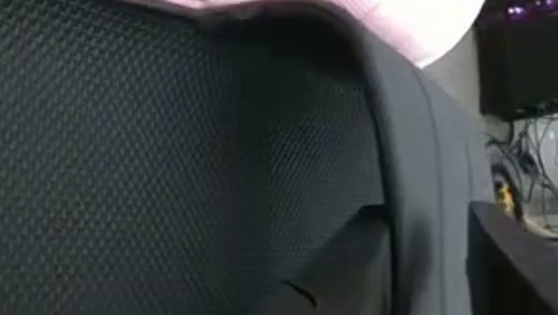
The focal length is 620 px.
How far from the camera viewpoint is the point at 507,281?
0.08m

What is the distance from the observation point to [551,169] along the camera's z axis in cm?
244.0

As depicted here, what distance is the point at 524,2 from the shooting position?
217.1cm

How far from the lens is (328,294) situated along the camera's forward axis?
0.07 meters

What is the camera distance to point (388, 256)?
0.09 metres

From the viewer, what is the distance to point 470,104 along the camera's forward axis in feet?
7.24

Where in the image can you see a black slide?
(37, 158)

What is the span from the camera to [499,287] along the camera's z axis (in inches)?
3.23
